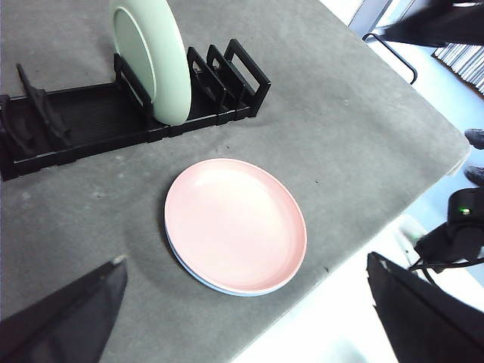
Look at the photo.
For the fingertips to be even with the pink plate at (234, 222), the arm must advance 328 millimeters.
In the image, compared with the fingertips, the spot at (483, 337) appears lower.
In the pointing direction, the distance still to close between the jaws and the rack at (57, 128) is 349 millimeters.
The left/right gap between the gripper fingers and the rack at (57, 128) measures 253 millimeters left.
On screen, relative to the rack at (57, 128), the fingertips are lower.
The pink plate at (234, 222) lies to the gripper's left.
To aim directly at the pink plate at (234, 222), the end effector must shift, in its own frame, down.
